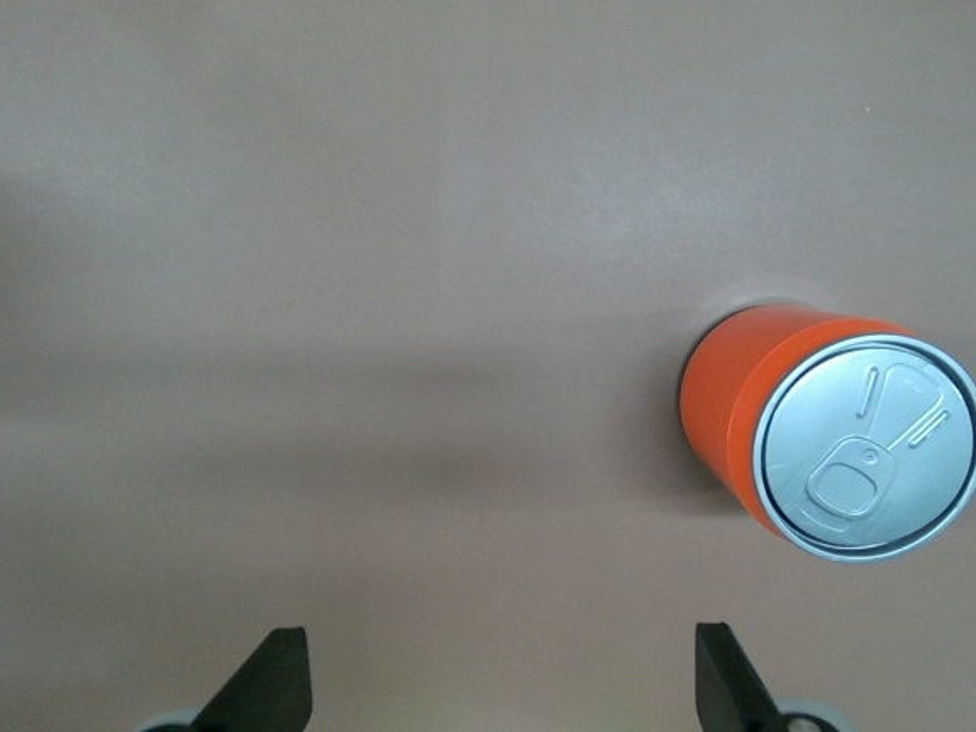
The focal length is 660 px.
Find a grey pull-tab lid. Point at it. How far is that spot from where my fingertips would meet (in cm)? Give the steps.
Where the fingertips would meet: at (503, 634), depth ≈ 16.4 cm
Grey pull-tab lid: at (871, 431), depth ≈ 44.6 cm
Ahead = object depth - fingertip depth = 44.6 - 16.4 = 28.2 cm
Right of the fingertips ≈ 23.3 cm
Down from the fingertips ≈ -3.6 cm
Straight-line distance = √(ahead² + right² + down²) = √(28.2² + 23.3² + (-3.6)²) = 36.8 cm
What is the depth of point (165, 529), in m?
0.672
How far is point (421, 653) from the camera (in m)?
0.701
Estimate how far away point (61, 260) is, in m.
0.620
